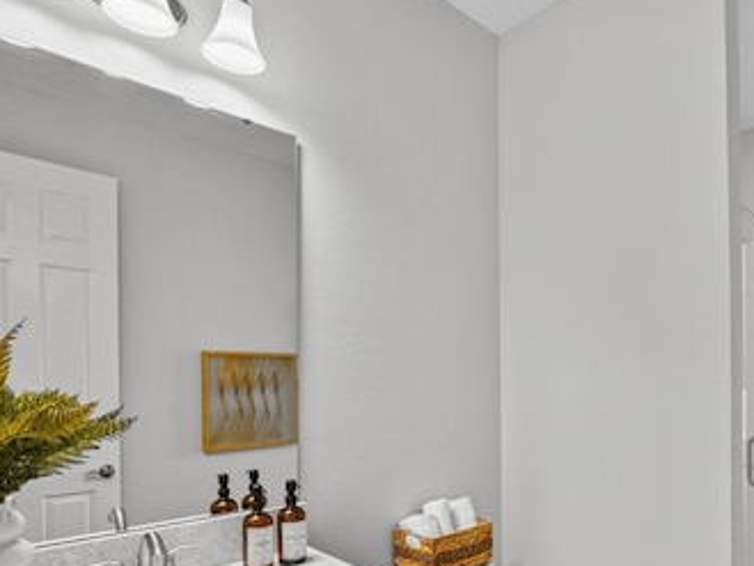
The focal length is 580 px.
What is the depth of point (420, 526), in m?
1.79
